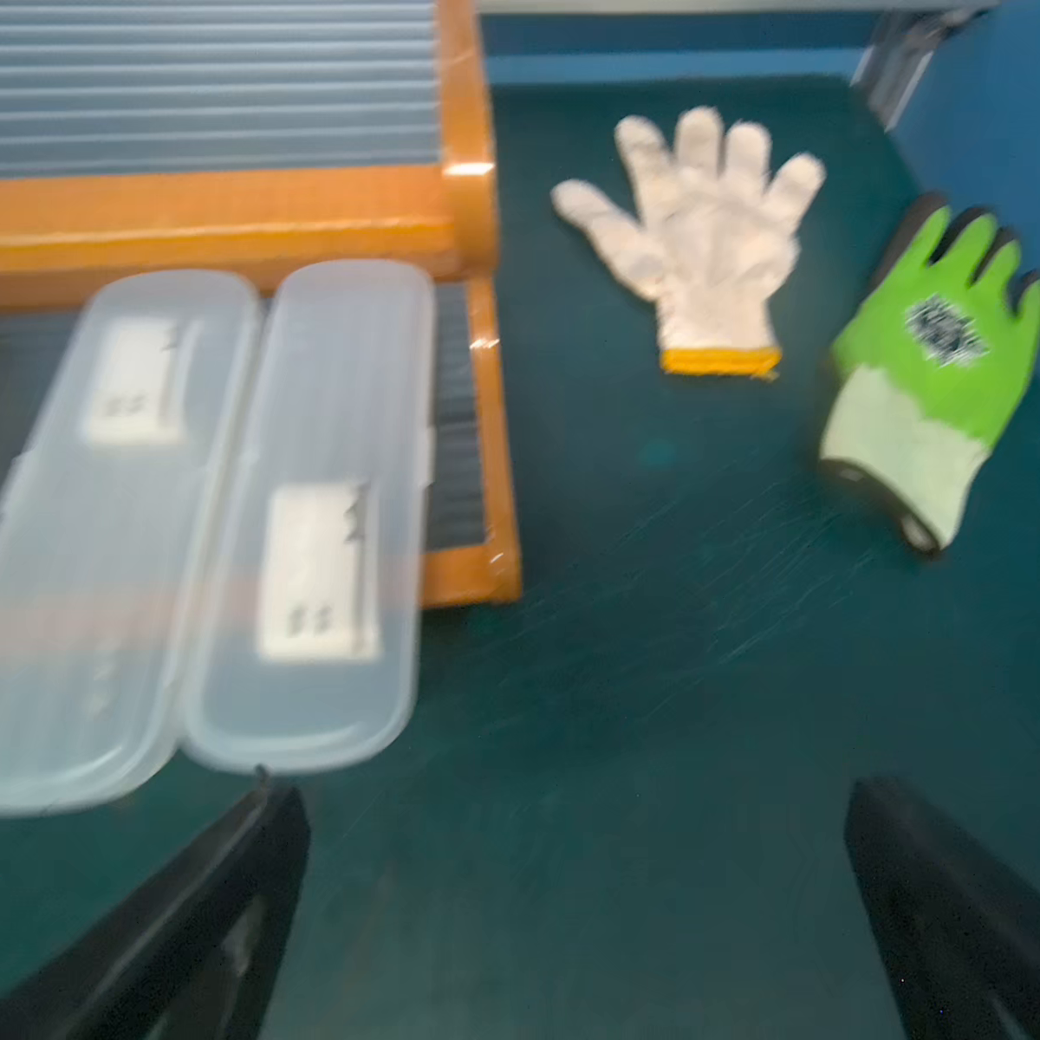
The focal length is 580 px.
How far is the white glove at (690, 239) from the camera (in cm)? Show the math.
Actual span ≈ 15.6 cm
Opposite edges: (555, 206), (793, 265)
Apparent span = sqrt((793 - 555)^2 + (265 - 206)^2) = 245 px
Depth = focal length * actual span / apparent span = 580 * 15.6 / 245 = 36.9 cm
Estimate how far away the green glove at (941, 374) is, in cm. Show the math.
Actual span ≈ 9.9 cm
Opposite edges: (845, 328), (1014, 410)
Apparent span = sqrt((1014 - 845)^2 + (410 - 328)^2) = 188 px
Depth = focal length * actual span / apparent span = 580 * 9.9 / 188 = 30.5 cm
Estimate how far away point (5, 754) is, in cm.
19.3
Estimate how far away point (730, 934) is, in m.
0.215
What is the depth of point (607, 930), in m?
0.213
